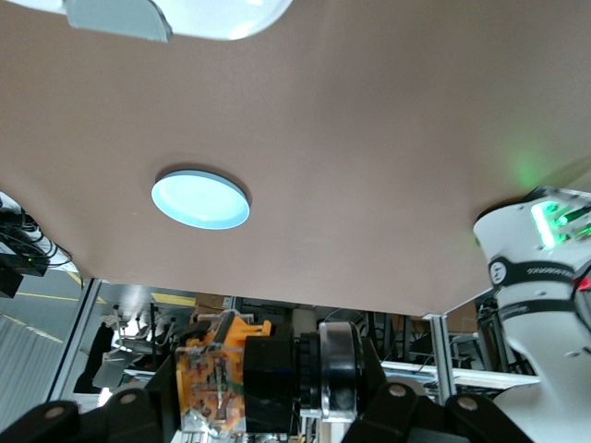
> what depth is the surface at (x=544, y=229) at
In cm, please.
60 cm
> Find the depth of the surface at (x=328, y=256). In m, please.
0.89 m
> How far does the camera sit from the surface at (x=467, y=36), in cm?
39 cm
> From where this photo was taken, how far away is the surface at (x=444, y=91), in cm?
45 cm
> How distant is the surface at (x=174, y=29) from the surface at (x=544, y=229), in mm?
628 mm
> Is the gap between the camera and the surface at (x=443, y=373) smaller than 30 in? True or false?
false
